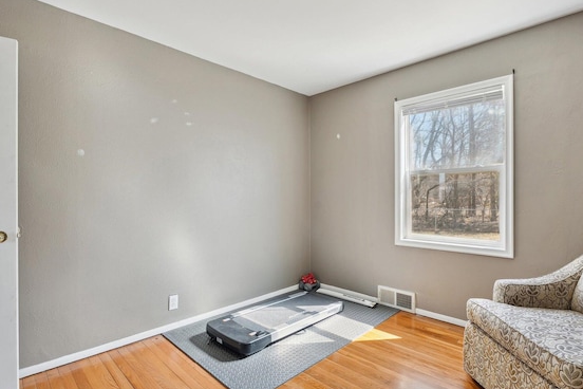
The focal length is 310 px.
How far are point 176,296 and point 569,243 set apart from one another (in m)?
3.15

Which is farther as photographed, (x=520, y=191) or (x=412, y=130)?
(x=412, y=130)

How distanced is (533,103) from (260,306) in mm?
2969

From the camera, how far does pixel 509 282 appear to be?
1939mm

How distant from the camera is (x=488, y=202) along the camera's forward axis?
8.63ft

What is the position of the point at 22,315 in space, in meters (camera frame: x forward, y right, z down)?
(2.06, -1.72, 0.78)

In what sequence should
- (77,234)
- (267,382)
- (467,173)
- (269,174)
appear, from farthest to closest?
(269,174) > (467,173) > (77,234) > (267,382)

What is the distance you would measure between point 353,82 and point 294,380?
300 cm

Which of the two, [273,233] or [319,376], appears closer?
[319,376]

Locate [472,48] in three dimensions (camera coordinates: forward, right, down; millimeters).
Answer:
(2688, 1565, -1257)

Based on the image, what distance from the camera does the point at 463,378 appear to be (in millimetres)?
1912

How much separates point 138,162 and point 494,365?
2.81 meters

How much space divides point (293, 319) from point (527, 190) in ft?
7.17

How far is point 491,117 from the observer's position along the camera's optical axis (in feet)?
8.57

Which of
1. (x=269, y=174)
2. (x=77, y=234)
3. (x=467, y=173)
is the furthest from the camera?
(x=269, y=174)

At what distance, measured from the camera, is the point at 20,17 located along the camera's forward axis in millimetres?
2125

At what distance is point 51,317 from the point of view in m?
2.17

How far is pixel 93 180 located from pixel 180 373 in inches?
59.4

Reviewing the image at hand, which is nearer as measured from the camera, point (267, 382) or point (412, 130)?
point (267, 382)

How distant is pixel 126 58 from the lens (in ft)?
8.40

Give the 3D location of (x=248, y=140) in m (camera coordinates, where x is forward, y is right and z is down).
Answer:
(3.38, -0.45, -0.57)

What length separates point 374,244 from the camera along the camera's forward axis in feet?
11.0

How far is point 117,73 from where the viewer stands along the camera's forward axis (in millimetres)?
2509
